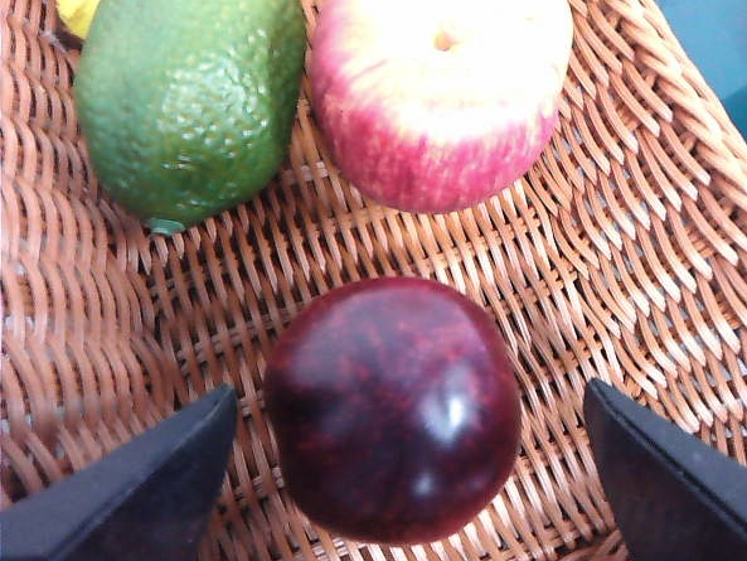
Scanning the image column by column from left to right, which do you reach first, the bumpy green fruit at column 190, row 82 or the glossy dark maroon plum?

the bumpy green fruit

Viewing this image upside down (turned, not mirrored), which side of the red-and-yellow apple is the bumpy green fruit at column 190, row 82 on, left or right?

right

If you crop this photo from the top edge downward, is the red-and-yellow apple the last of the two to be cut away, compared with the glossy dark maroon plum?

no

